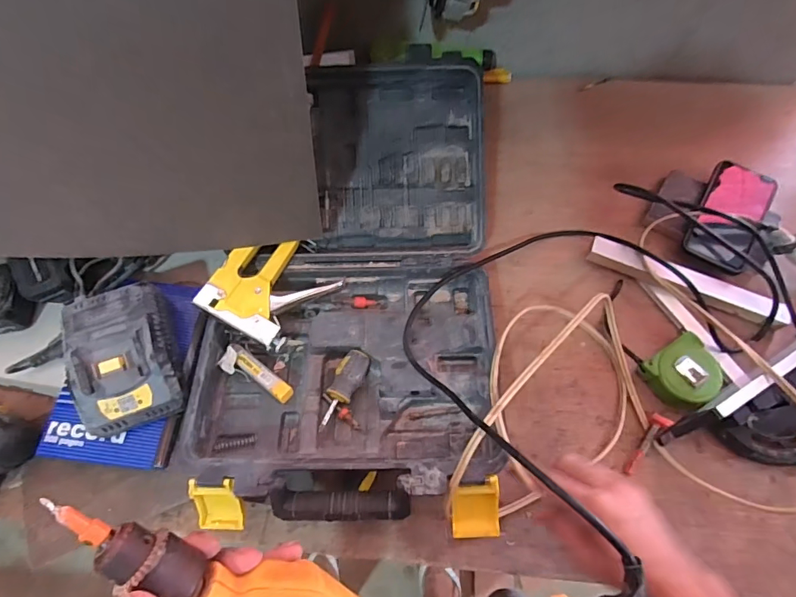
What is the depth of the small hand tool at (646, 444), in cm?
52.5
